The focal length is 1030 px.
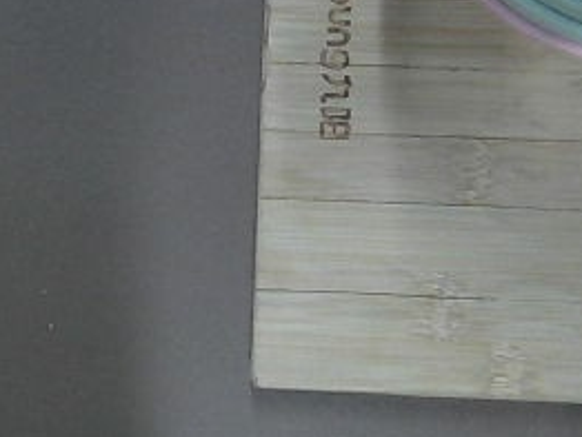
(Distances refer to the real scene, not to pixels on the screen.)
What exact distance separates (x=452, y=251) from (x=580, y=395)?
6.5 centimetres

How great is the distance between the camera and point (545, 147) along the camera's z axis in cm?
34.7

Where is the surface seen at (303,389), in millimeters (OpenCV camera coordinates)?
(4, 58, 347)

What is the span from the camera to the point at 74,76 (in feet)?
1.146

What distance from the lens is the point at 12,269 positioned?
351mm

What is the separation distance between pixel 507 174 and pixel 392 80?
4.9cm

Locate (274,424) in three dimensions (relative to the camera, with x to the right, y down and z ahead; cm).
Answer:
(-0.6, 7.2, 35.7)

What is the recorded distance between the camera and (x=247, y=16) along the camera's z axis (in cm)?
35.1

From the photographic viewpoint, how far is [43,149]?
0.350m

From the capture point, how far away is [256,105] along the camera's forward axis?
0.352 m

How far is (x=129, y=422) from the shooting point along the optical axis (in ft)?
1.166

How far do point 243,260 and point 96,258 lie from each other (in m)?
0.051

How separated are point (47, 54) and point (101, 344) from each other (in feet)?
0.337

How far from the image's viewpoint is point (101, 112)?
1.148 ft

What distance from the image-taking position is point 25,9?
0.348 metres

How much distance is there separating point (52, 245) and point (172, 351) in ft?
0.184

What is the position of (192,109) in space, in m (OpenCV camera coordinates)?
(-0.034, -0.037, 0.351)

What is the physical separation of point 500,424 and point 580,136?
0.332 ft
